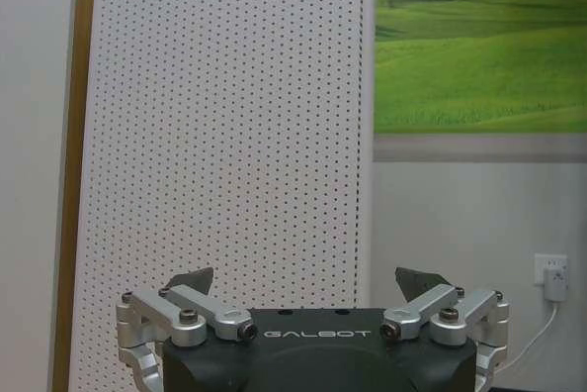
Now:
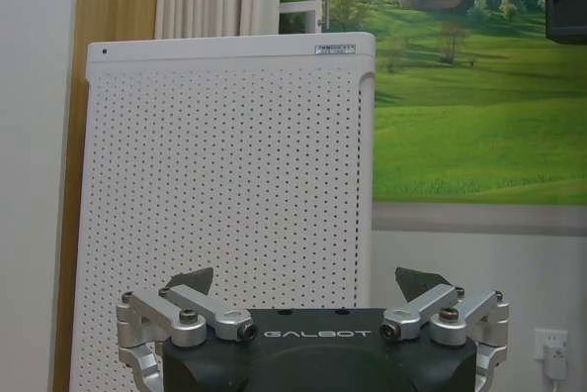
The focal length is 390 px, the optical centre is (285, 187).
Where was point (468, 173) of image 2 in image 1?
[469, 104]
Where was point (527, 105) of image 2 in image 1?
[527, 35]
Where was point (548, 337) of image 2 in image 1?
[548, 262]
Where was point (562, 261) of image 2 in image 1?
[562, 188]
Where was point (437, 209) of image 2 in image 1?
[438, 139]
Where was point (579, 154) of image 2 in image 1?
[579, 82]
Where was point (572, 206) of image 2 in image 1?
[572, 133]
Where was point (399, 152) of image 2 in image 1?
[400, 85]
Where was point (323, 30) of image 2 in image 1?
out of view
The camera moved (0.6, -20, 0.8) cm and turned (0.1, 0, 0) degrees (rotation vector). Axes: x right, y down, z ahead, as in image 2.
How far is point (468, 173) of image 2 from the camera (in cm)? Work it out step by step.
Match in image 1: (469, 104)
Lens distortion: small
Without the rotation = (469, 104) rotated by (-0.1, 0, 0) degrees = (469, 105)
Parallax in y = 105 − 173 = -68 px
Pixels from centre = 105 − 187 = -82 px
Depth = (focal length × move down − pixels from centre × move ahead) ÷ parallax = (390 × (-20) − (-82) × 0.8) ÷ (-68) = (-7800 − (-65.6)) ÷ (-68) = -7734.4 ÷ (-68) = 113.7 cm
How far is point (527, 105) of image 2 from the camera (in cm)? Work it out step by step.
Match in image 1: (527, 35)
Lens distortion: small
Without the rotation = (527, 35) rotated by (-0.1, 0, 0) degrees = (527, 36)
Parallax in y = 36 − 105 = -69 px
Pixels from centre = 36 − 187 = -151 px
Depth = (focal length × move down − pixels from centre × move ahead) ÷ parallax = (390 × (-20) − (-151) × 0.8) ÷ (-69) = (-7800 − (-120.8)) ÷ (-69) = -7679.2 ÷ (-69) = 111.3 cm
